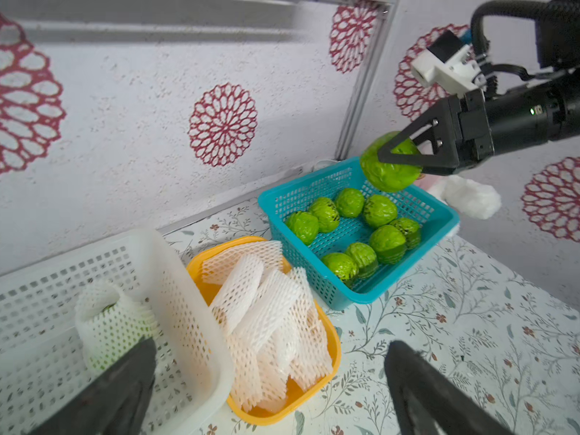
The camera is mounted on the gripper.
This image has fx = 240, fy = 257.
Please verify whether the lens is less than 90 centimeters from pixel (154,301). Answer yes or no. yes
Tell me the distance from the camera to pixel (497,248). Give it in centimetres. 63.9 centimeters
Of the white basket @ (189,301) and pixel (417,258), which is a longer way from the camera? pixel (417,258)
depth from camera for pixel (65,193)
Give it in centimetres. 36.5 centimeters
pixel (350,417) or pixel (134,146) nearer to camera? pixel (350,417)
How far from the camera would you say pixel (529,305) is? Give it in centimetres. 51.8 centimeters
